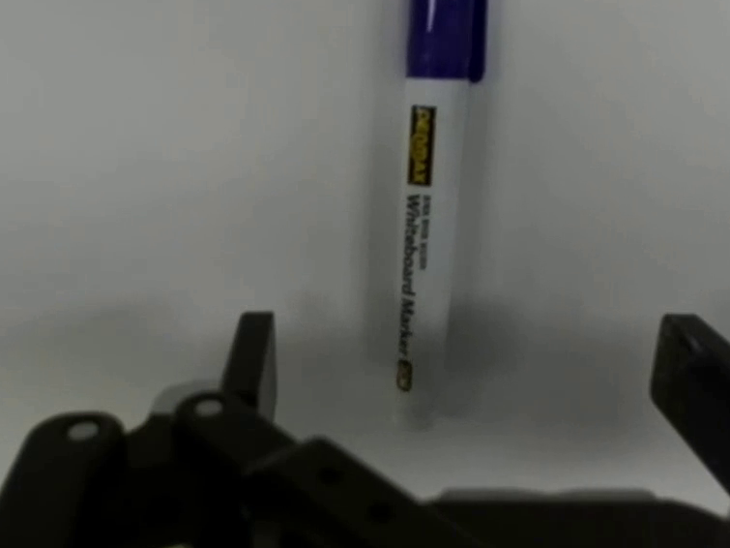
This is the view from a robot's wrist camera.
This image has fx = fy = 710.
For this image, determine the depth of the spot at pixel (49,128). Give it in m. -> 0.18 m
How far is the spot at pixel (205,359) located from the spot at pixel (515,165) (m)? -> 0.10 m
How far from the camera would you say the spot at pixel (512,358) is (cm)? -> 21 cm
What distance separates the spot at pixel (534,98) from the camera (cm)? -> 19 cm
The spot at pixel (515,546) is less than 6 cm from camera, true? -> No
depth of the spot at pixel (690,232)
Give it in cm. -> 20 cm
